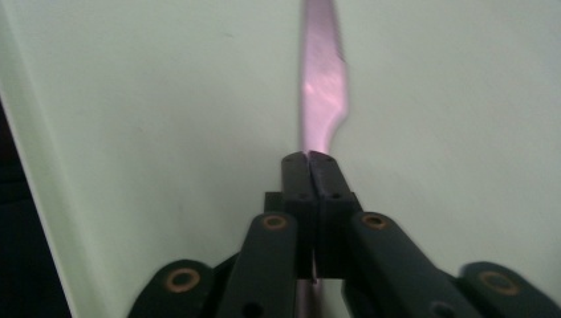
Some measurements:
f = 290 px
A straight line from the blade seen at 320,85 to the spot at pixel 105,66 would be 12.3 cm long.
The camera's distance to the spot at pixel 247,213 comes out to 13.4 cm.
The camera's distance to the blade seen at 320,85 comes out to 13.7 cm.
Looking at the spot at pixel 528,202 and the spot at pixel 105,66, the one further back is the spot at pixel 105,66.
